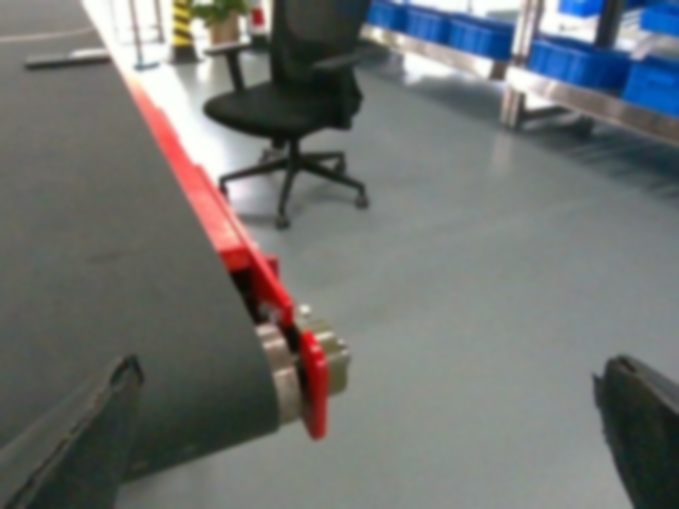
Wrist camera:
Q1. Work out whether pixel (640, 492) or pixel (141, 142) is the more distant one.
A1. pixel (141, 142)

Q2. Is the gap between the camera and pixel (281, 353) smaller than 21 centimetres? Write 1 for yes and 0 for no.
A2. 0

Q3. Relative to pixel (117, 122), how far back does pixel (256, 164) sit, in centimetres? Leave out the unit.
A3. 156.5

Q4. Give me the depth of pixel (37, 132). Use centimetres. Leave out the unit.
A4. 82.8

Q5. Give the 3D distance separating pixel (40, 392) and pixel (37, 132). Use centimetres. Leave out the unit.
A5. 57.3

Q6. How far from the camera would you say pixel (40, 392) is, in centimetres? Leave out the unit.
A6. 39.0

